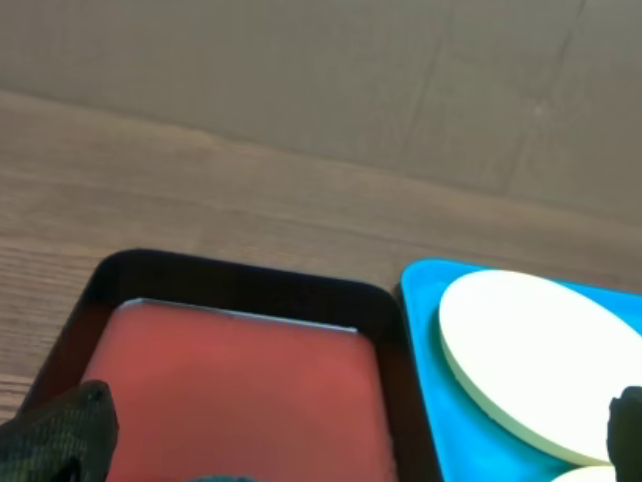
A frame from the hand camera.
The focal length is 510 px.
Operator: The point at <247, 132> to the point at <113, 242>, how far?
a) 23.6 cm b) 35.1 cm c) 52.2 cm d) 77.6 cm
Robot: a
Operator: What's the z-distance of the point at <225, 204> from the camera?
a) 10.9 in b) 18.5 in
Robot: b
